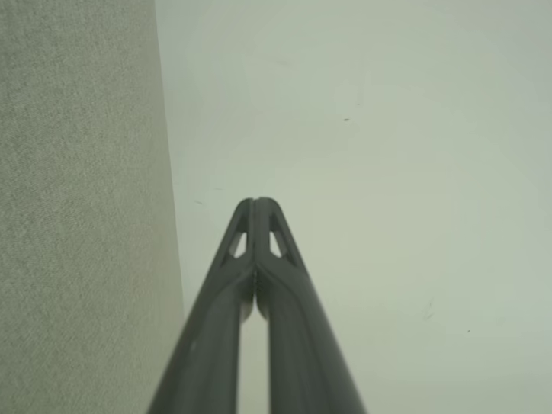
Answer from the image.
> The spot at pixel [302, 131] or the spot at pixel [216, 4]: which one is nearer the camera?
the spot at pixel [216, 4]
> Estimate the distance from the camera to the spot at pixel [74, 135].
approx. 0.186 m
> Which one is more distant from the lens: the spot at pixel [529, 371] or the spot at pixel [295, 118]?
the spot at pixel [529, 371]
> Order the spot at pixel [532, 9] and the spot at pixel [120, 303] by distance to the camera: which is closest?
the spot at pixel [120, 303]
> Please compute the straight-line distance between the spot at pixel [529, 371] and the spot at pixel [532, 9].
approx. 0.765 m
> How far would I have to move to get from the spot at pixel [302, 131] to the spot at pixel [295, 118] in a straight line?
approx. 0.024 m
